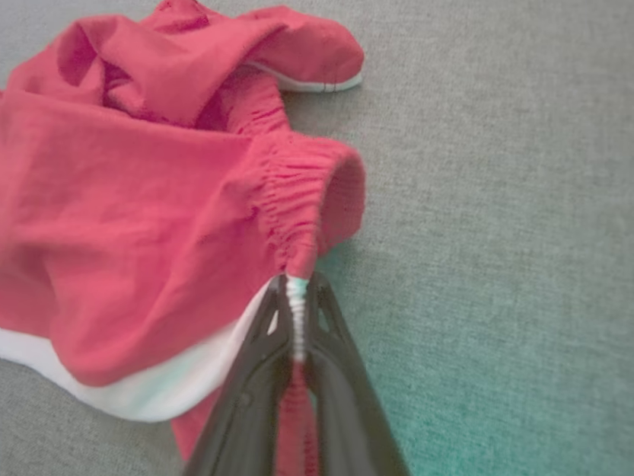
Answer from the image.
**Question:** Between the spot at 0,27 and the spot at 528,239, which is further from where the shot was taken?
A) the spot at 528,239
B) the spot at 0,27
**Answer:** B

**Question:** Quick one: the elastic waistband at 296,217 or the spot at 229,119, which is farther out from the camera?
A) the spot at 229,119
B) the elastic waistband at 296,217
**Answer:** A

**Question:** Estimate how far from the lens the spot at 535,250 is.
A) 26.6cm
B) 13.0cm
**Answer:** B

**Question:** please estimate depth for the spot at 546,461
A) 10.6cm
B) 26.6cm
C) 6.7cm
D) 16.8cm
**Answer:** A

**Question:** Distance of the elastic waistband at 296,217 relative to the spot at 0,27?
A) 36.6cm
B) 20.2cm
**Answer:** A

**Question:** What's the camera's distance to the spot at 78,85?
A) 15.2cm
B) 28.9cm
C) 8.0cm
**Answer:** A

**Question:** What is the distance between the camera and the spot at 502,156?
A) 23.2cm
B) 6.0cm
C) 9.4cm
D) 14.7cm
**Answer:** D

